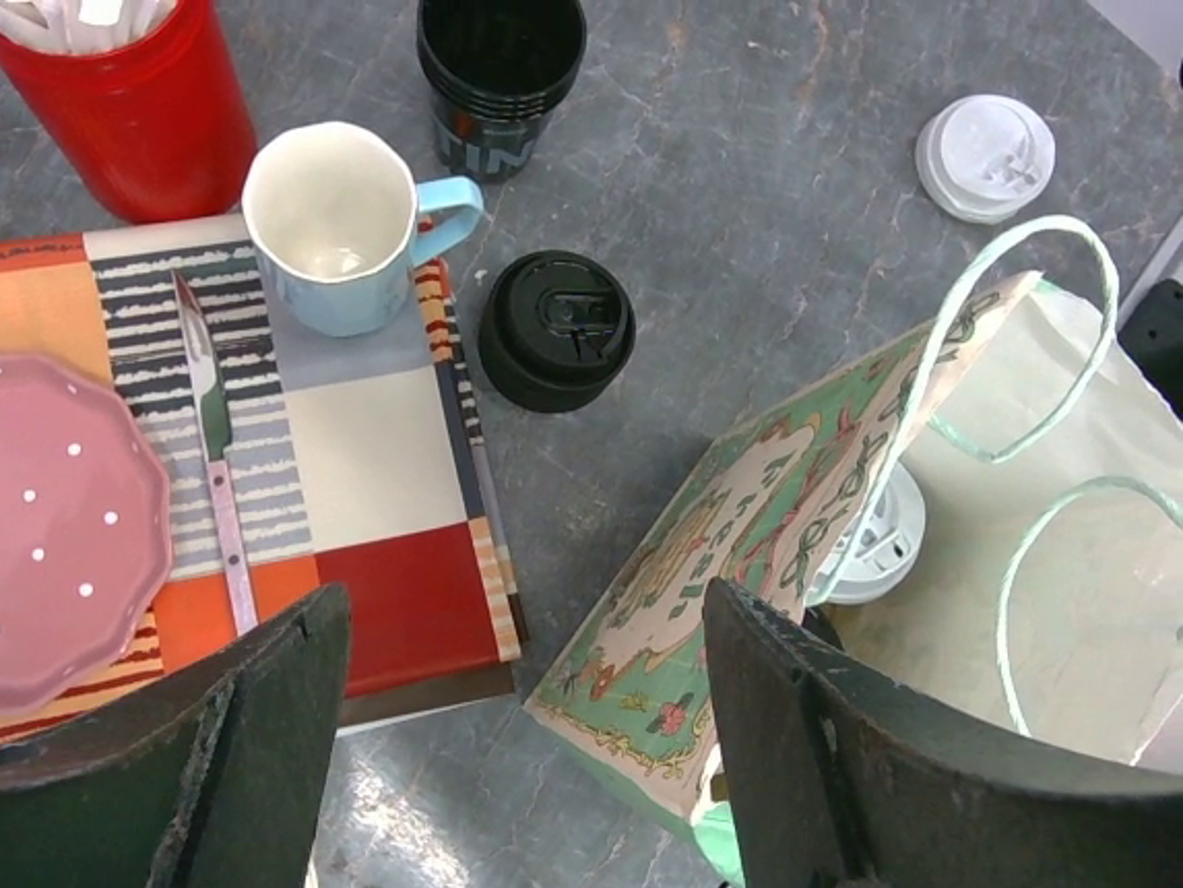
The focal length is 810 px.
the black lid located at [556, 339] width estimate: 3.4 inches
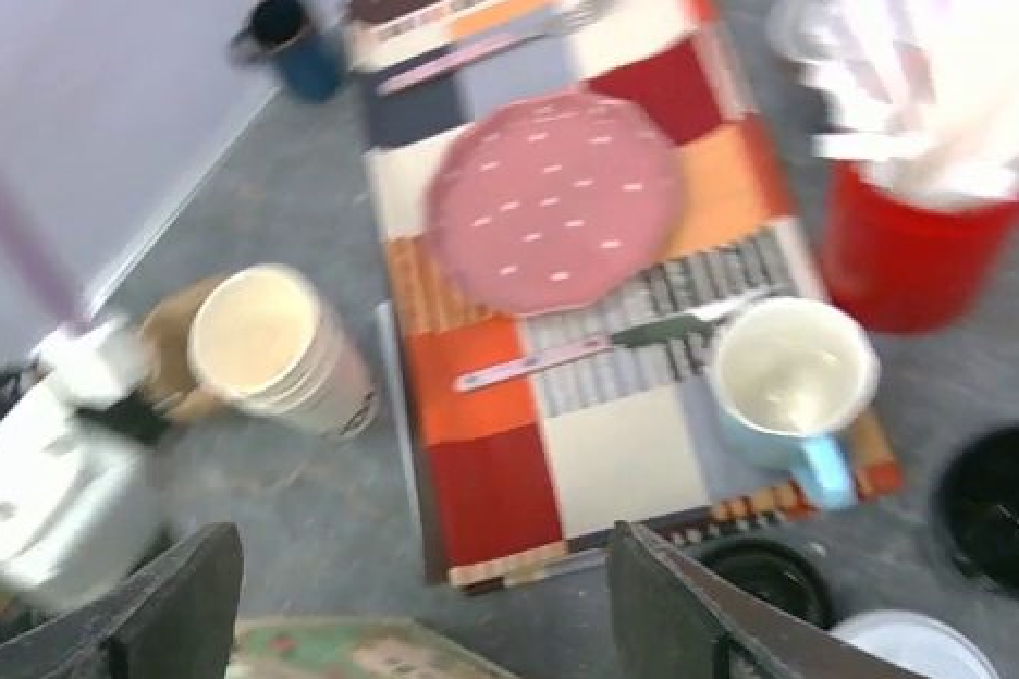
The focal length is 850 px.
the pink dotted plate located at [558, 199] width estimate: 7.5 inches
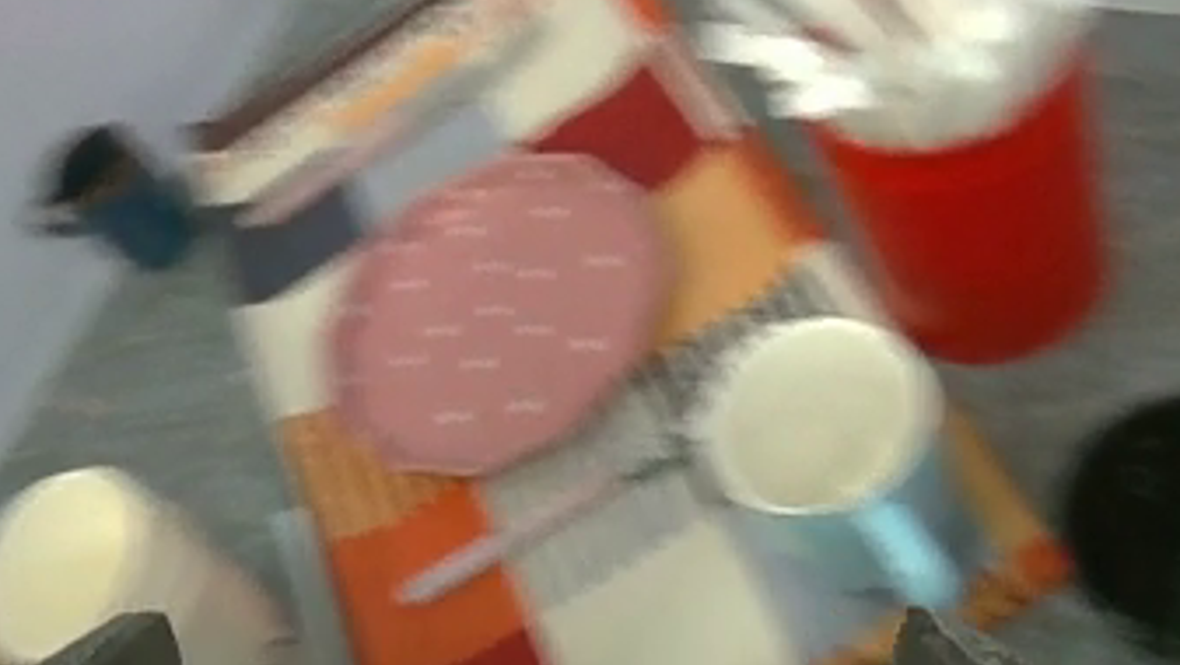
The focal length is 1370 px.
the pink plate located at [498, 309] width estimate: 7.5 inches
